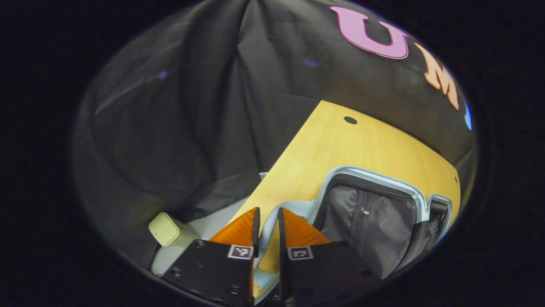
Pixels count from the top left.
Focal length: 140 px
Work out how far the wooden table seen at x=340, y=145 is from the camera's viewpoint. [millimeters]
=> ~323mm
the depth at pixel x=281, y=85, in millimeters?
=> ~521mm
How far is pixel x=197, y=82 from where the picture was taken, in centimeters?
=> ~34.4cm
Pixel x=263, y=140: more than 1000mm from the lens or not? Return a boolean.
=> false
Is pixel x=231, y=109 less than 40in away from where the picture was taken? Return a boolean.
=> true
